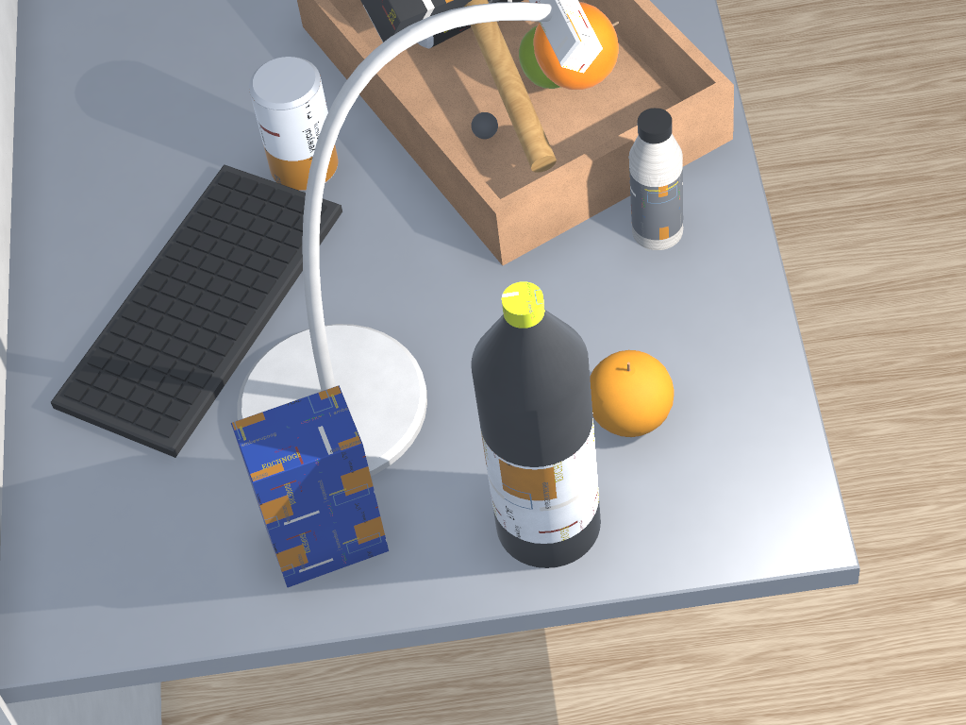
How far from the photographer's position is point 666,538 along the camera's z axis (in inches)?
66.99

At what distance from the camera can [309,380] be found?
1804 mm

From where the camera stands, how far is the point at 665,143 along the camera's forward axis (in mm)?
1778

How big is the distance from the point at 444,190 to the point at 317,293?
298 mm

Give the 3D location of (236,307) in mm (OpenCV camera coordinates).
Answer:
(-224, -50, 1863)

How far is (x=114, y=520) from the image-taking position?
175.8 centimetres

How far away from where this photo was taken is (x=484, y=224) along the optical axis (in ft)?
6.131

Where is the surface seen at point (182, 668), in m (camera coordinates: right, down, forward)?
(-0.246, 0.251, 1.682)

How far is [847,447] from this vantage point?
2.514 metres

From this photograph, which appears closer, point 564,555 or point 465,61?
point 564,555

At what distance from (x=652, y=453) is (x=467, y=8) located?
1.497 feet

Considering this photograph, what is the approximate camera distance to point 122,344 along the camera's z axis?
6.072 ft

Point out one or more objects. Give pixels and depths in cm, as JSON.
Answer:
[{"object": "can", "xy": [290, 118], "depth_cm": 186.9}, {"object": "ball", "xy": [484, 126], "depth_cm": 195.1}]

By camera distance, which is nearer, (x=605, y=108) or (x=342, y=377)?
(x=342, y=377)

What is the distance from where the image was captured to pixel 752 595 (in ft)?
5.541

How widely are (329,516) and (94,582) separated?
22.7 centimetres

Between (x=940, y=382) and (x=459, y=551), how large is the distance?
104.0 cm
